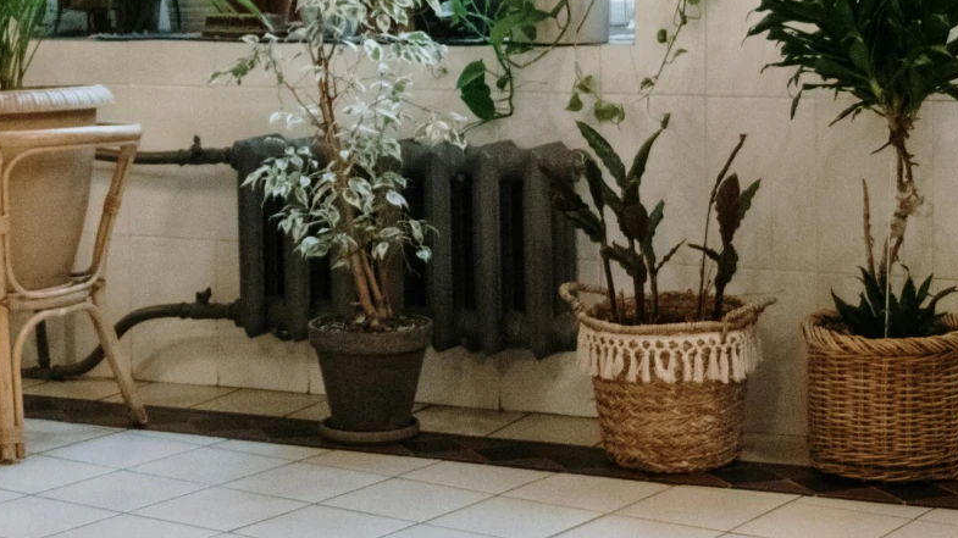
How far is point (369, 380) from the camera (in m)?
3.664
